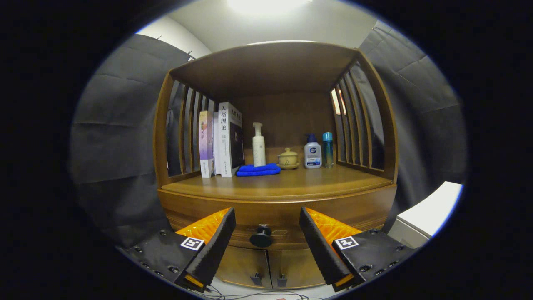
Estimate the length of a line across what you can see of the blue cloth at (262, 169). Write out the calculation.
True size ≈ 13.4 cm
Edge pixels: (237, 171), (280, 168)
Apparent size = √((280 − 237)² + (171 − 168)²) = 43 px
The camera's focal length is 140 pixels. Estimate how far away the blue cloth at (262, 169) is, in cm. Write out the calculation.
Depth = focal length × true size ÷ apparent size = 140 × 13.4 ÷ 43 = 43.6 cm
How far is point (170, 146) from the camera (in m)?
0.779
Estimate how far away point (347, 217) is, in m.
0.199
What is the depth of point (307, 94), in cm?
54.8
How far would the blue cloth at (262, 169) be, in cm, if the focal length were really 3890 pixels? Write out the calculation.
Depth = focal length × true size ÷ apparent size = 3890 × 13.4 ÷ 43 = 1212.2 cm
